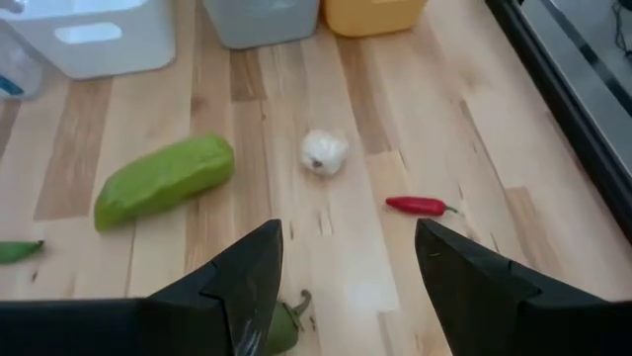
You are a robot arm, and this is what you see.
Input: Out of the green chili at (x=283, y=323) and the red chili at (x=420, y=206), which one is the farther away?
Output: red chili
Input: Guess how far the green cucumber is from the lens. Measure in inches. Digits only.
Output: 10.3
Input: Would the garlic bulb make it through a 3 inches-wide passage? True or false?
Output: True.
